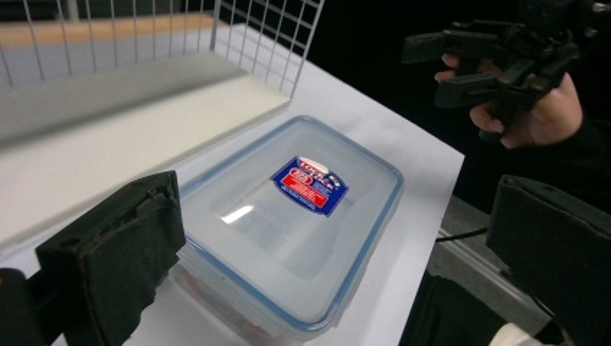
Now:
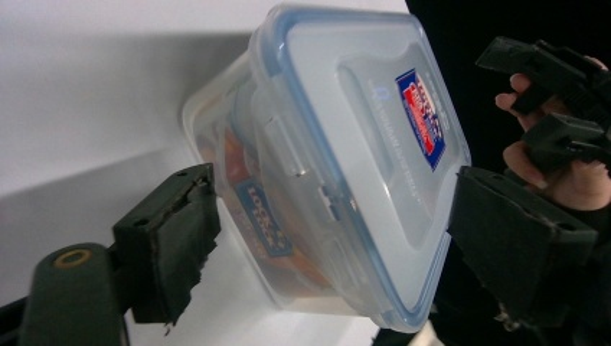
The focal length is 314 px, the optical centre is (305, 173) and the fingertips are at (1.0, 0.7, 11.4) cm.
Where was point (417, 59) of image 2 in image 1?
[304, 144]
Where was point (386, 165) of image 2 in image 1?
[269, 242]
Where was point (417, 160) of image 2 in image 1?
[303, 219]
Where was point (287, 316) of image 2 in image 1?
out of view
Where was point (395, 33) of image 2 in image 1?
[274, 144]
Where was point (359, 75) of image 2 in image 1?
[232, 200]
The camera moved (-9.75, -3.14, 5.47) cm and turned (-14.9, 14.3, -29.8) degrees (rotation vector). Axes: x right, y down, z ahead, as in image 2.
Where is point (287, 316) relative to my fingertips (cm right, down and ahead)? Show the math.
Match in image 1: out of view, so can't triangulate
Depth ≈ 15.5 cm
Right of the camera = (x − centre x) × depth / focal length = (287 − 305) × 15.5 / 314 = -0.9 cm
Down from the camera = (y − centre y) × depth / focal length = (316 − 173) × 15.5 / 314 = 7.1 cm
Offset = (right, down, depth) − fingertips = (-0.9, 7.1, 15.5) − (1.0, 0.7, 11.4) = (-1.9, 6.4, 4.1) cm
If I closed now, would that point be between the fingertips? no
